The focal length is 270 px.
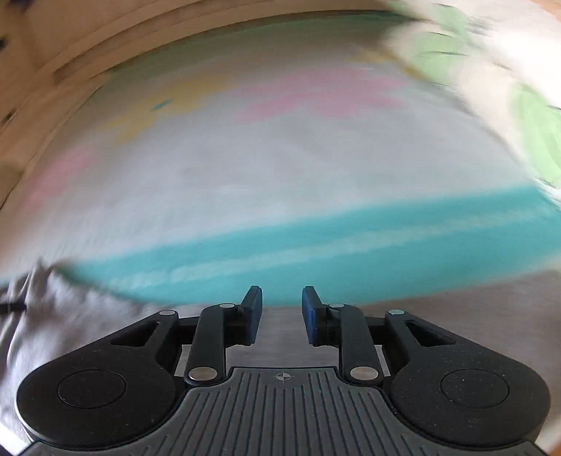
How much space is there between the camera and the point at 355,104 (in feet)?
1.27

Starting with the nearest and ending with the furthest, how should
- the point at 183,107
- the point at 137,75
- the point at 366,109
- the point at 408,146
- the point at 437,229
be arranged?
1. the point at 437,229
2. the point at 408,146
3. the point at 366,109
4. the point at 183,107
5. the point at 137,75

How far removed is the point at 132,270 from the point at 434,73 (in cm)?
54.9

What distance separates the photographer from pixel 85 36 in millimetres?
770

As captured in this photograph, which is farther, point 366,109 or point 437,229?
point 366,109

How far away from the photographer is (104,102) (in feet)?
2.26

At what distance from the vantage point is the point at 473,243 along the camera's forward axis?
0.715 feet

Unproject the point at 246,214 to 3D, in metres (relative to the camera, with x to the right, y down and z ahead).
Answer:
(-0.035, -0.014, 0.282)

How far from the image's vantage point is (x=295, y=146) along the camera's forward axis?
1.119ft

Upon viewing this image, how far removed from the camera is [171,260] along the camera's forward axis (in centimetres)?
26.1

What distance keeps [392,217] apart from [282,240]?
0.11 metres

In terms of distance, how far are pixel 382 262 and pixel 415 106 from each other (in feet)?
0.95

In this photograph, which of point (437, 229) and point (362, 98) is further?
point (362, 98)

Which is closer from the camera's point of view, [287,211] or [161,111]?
[287,211]

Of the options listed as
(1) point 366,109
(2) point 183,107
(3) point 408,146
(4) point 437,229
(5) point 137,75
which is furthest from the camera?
(5) point 137,75

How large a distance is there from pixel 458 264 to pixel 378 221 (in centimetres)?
8.6

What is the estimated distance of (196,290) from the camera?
23.5cm

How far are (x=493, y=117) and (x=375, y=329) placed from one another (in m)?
0.38

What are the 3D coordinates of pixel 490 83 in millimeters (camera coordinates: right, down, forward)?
(290, -203, 259)

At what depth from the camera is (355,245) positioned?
238 mm

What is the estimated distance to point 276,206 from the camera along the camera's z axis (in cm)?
28.1

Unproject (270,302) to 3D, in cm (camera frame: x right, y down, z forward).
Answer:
(-0.8, 6.0, 21.8)

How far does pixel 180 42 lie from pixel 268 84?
31.06 inches
